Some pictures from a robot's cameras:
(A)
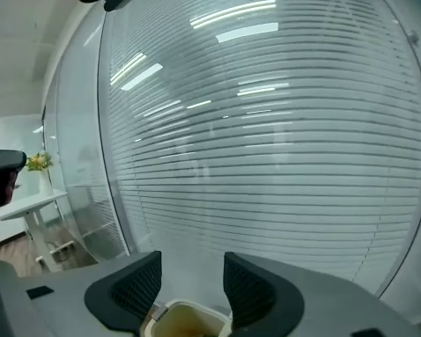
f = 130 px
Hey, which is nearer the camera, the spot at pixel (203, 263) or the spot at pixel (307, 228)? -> the spot at pixel (307, 228)
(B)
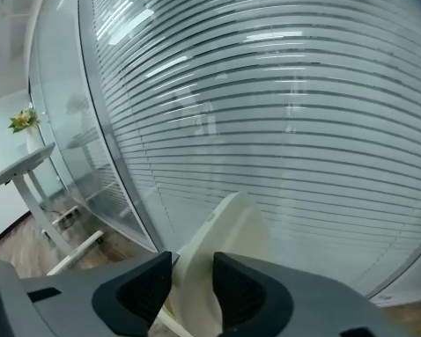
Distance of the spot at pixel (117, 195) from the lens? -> 556 millimetres
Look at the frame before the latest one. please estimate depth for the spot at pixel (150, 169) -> 386 millimetres
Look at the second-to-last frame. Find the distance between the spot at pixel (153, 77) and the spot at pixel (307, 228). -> 528 millimetres
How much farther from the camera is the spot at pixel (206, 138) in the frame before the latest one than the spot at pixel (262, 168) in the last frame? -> 47 millimetres
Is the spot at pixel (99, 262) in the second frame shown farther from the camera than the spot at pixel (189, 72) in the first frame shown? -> yes
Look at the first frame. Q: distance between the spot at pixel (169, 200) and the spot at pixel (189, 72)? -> 345 millimetres
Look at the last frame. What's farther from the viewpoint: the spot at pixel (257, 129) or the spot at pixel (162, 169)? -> the spot at pixel (162, 169)
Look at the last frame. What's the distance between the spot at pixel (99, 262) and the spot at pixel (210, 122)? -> 1020 millimetres
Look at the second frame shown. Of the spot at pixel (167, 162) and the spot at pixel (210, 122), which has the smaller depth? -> the spot at pixel (210, 122)
